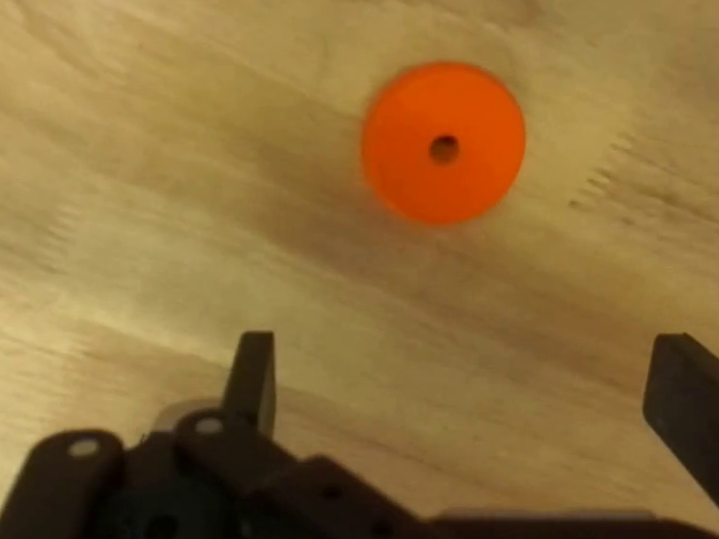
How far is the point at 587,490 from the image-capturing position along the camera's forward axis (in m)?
0.230

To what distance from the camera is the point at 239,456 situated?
105mm

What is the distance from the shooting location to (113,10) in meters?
0.145

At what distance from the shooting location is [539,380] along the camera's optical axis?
0.206 m

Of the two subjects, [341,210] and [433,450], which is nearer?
[341,210]

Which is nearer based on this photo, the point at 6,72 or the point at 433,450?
the point at 6,72

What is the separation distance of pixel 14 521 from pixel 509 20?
0.134 meters

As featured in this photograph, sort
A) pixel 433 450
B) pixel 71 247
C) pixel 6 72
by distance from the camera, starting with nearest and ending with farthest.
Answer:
pixel 6 72, pixel 71 247, pixel 433 450

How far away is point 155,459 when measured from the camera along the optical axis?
0.112 m

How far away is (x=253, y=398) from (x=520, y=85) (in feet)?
0.307

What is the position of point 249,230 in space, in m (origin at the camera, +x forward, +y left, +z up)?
(0.172, 0.027, 0.010)

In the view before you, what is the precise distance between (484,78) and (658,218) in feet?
0.217

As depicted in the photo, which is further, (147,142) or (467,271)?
(467,271)

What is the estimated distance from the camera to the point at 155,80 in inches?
6.00

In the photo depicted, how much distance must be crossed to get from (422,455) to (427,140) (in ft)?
0.341

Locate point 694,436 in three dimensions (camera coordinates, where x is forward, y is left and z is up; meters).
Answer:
(0.143, -0.067, -0.033)

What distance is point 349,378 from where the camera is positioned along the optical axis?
197mm

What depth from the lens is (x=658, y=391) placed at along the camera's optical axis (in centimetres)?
15.8

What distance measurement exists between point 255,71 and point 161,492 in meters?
0.091

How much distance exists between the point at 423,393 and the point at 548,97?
8.8cm

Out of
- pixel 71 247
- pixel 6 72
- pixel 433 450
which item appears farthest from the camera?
pixel 433 450

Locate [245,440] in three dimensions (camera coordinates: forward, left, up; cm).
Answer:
(11.0, 1.8, -2.7)

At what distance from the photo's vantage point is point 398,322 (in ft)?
0.623
